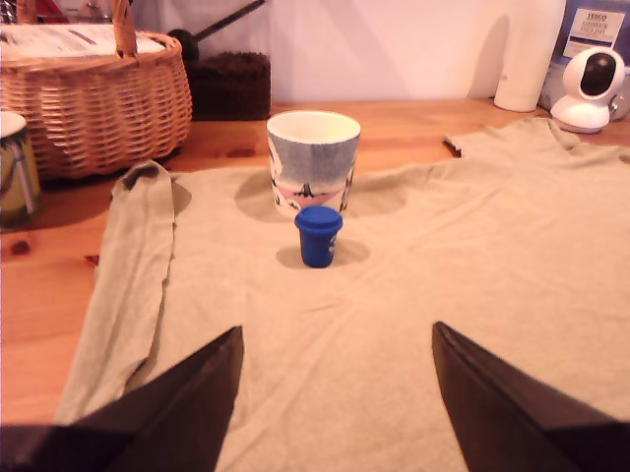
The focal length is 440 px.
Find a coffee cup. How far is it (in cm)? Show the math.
Position in the image: (314, 163)
Edges: (270, 165), (355, 160)
Size in pixels = sqrt((355 - 270)^2 + (165 - 160)^2) = 85 px
Actual size: about 7.4 cm
Distance from the camera = focal length * actual size / size in pixels = 440 * 7.4 / 85 = 38.3 cm
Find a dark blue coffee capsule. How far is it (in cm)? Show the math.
Position in the image: (317, 236)
Edges: (318, 206), (318, 267)
Size in pixels = 267 - 206 = 61 px
Actual size: about 4.7 cm
Distance from the camera = focal length * actual size / size in pixels = 440 * 4.7 / 61 = 33.9 cm
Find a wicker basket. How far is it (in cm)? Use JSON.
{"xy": [94, 103], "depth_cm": 39.9}
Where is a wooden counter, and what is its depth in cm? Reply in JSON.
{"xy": [39, 285], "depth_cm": 31.1}
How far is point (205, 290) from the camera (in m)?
0.31
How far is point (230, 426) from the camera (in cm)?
22.3
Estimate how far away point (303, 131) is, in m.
0.42
